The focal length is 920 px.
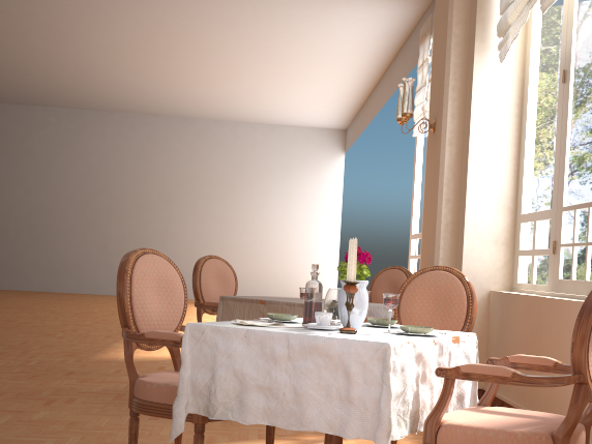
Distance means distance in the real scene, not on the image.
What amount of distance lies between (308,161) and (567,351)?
16.4 m

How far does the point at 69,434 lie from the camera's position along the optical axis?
4.59 m

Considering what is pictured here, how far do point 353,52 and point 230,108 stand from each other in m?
6.05

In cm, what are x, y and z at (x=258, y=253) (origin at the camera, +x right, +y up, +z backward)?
(-83, -70, -2058)

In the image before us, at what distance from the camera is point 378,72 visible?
47.8ft

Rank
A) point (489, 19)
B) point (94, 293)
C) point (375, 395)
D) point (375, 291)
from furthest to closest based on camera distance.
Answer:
point (94, 293) → point (375, 291) → point (489, 19) → point (375, 395)

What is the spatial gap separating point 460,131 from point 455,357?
3280 millimetres

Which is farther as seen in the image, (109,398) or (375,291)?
(375,291)

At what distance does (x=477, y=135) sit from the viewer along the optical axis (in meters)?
6.10

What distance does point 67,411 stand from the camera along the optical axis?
5250 mm

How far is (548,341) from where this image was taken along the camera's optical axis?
476 cm

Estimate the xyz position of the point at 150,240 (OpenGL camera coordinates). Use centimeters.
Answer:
(-317, -42, -2050)

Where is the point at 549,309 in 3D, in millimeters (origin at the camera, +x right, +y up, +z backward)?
(1347, -467, -4784)

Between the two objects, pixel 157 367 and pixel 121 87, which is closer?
pixel 157 367

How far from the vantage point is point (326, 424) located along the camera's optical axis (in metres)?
2.85

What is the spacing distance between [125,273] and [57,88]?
601 inches

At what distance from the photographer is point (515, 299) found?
5.42m

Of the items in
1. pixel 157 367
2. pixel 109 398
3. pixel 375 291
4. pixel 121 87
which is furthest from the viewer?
pixel 121 87

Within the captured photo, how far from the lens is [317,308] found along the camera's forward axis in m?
3.24

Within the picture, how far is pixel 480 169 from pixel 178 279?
2874mm

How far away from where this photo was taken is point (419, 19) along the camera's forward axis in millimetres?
11332

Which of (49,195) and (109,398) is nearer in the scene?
(109,398)

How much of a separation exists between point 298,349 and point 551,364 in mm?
902
